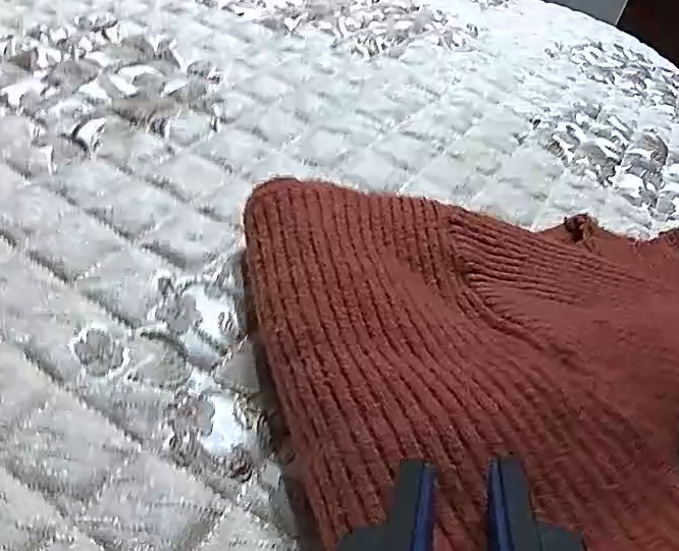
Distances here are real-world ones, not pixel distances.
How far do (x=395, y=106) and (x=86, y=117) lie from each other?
0.550ft

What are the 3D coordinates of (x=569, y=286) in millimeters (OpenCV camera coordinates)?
(80, 4, 208)

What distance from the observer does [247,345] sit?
195 mm

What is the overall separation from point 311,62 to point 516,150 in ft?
0.442

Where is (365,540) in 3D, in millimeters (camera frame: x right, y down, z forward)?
(3, 42, 94)

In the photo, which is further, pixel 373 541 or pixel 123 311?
pixel 123 311

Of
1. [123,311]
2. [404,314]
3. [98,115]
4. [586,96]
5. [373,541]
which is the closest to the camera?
[373,541]

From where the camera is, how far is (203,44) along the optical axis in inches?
14.18

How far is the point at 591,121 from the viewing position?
0.406 meters

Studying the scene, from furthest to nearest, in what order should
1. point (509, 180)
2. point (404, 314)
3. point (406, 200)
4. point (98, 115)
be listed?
point (509, 180)
point (98, 115)
point (406, 200)
point (404, 314)

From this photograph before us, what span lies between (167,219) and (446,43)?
0.977 feet

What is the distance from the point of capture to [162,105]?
29.4cm

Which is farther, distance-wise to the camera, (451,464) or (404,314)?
(404,314)

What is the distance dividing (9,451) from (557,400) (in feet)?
0.472

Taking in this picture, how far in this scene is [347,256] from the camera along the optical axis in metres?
0.191

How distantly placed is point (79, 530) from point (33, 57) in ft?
0.902

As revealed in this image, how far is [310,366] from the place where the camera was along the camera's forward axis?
0.517 feet

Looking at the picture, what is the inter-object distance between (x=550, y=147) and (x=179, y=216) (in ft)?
0.739

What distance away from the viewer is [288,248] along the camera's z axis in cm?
19.7

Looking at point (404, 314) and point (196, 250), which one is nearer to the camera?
point (404, 314)

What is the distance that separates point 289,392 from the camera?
6.18 inches

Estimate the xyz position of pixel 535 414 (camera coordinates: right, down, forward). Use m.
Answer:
(0.045, 0.032, 0.137)

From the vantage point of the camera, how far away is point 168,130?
0.907 feet
